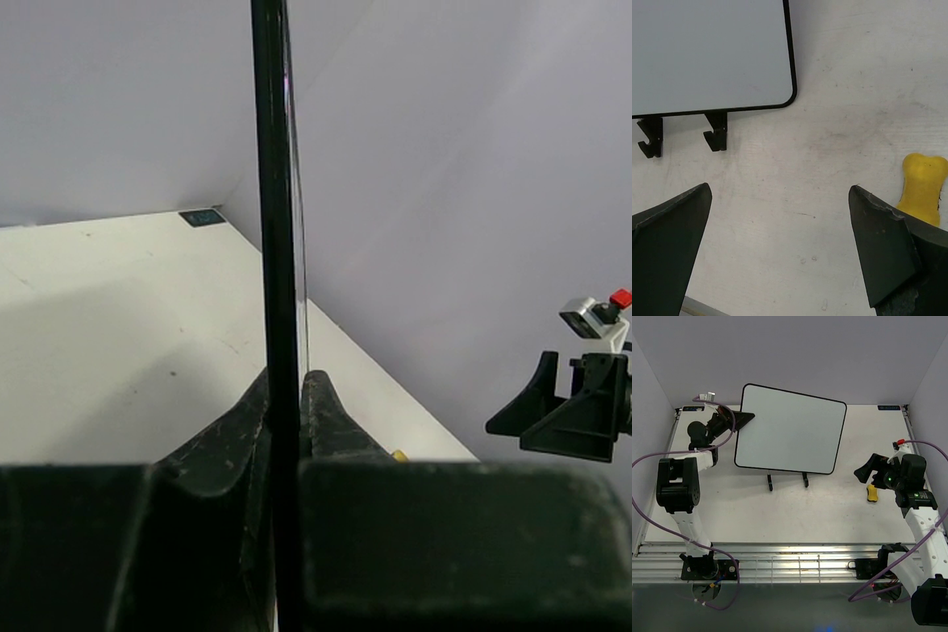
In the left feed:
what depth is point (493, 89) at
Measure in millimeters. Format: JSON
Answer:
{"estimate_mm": 757}
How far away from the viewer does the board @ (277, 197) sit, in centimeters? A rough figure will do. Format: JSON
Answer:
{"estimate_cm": 10}
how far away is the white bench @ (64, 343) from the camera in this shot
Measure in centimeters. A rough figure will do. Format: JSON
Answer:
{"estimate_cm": 46}
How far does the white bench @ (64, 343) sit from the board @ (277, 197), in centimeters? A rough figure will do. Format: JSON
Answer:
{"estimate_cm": 42}
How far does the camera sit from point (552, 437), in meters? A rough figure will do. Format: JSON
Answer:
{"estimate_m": 0.49}
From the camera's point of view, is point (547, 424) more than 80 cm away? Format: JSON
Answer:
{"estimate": false}
